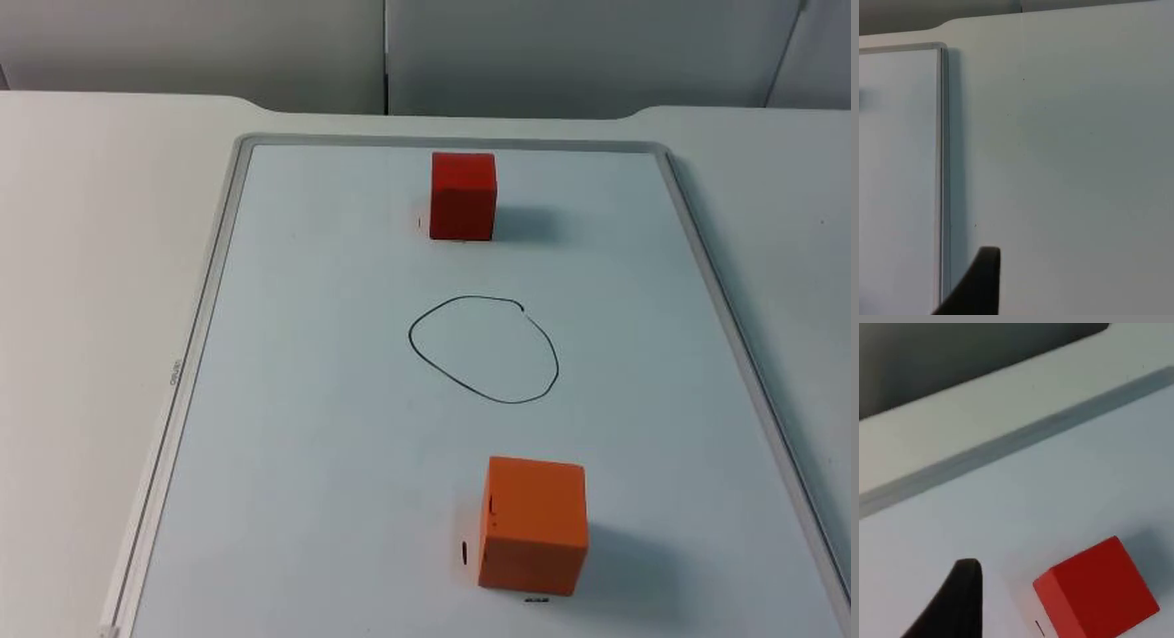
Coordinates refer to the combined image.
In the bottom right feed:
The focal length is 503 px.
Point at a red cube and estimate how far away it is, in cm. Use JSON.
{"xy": [1097, 589], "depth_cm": 30.1}
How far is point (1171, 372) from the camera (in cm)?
43.9
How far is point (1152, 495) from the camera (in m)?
0.38
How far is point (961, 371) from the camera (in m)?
0.51
